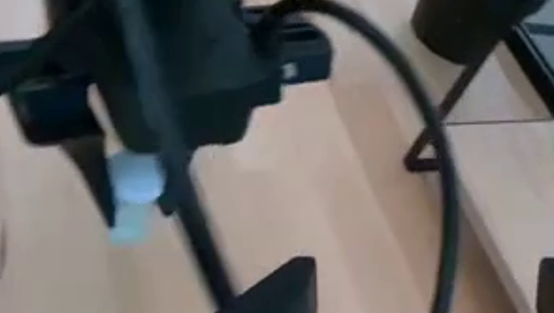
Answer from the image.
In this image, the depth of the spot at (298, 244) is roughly 0.398 m.
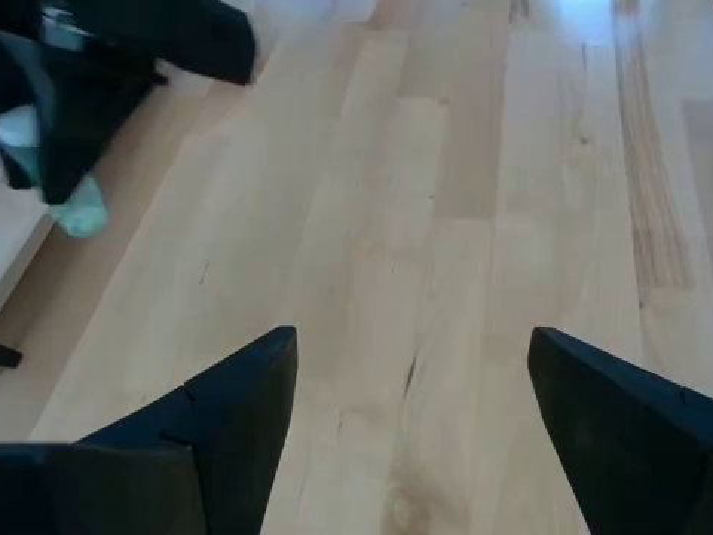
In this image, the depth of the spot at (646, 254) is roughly 0.321 m.
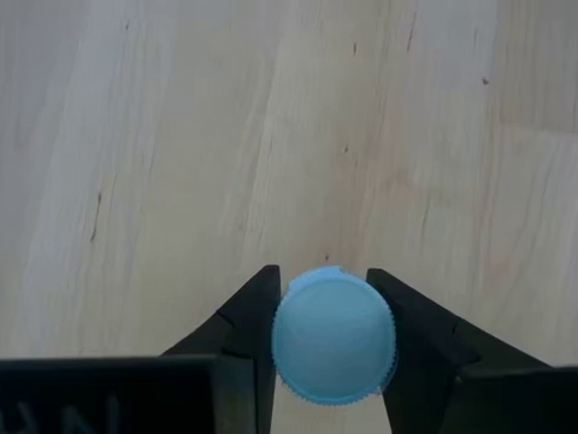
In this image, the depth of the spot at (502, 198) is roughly 0.163 m.
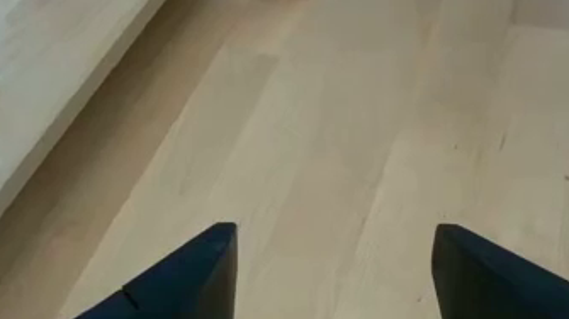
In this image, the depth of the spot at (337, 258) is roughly 0.281 m.
